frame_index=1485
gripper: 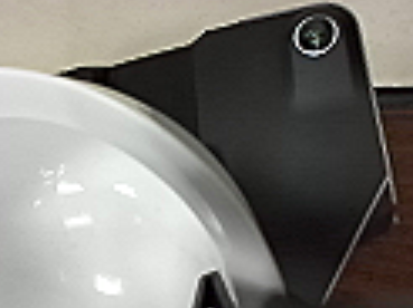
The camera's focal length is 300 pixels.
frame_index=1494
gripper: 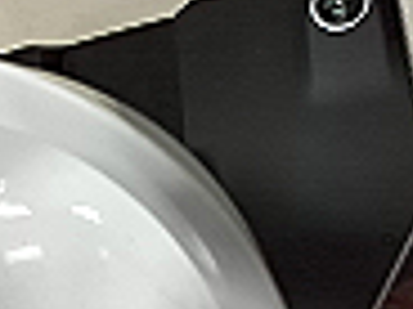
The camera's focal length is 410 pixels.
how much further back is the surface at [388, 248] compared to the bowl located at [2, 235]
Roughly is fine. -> 0.20 meters
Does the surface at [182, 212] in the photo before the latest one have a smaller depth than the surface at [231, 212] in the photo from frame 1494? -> No
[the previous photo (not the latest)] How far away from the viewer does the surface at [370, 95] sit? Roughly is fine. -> 0.38 meters
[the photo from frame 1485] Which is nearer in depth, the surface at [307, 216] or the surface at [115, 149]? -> The surface at [115, 149]
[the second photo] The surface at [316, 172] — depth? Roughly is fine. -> 0.39 meters
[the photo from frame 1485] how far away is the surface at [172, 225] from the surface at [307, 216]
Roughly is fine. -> 0.26 meters
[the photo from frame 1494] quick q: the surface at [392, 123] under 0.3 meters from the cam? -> No
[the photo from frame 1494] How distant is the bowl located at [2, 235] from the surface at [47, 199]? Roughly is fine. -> 0.03 meters
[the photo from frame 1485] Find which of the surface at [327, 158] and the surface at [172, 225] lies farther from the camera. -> The surface at [327, 158]
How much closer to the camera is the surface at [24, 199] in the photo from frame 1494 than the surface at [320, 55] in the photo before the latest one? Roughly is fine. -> 0.24 meters
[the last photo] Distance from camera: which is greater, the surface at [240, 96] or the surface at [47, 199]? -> The surface at [240, 96]
